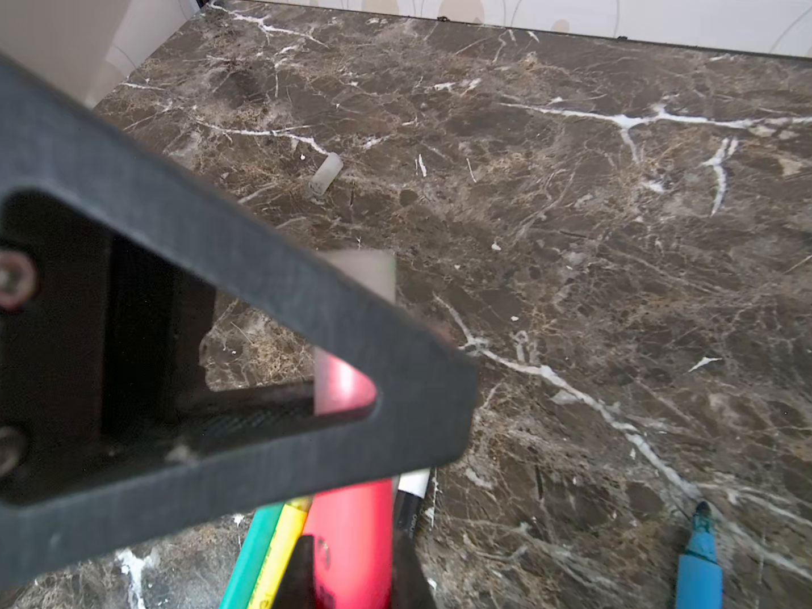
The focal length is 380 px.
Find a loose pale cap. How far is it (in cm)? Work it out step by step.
Location: (325, 174)
Edge pixels: (312, 194), (339, 155)
Size in the image = sqrt((339 - 312)**2 + (194 - 155)**2) = 47 px
True size ~ 4.1 cm
Distance = focal length * true size / size in the image = 380 * 4.1 / 47 = 33.1 cm
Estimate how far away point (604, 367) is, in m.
0.227
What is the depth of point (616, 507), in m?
0.196
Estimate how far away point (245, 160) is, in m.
0.391
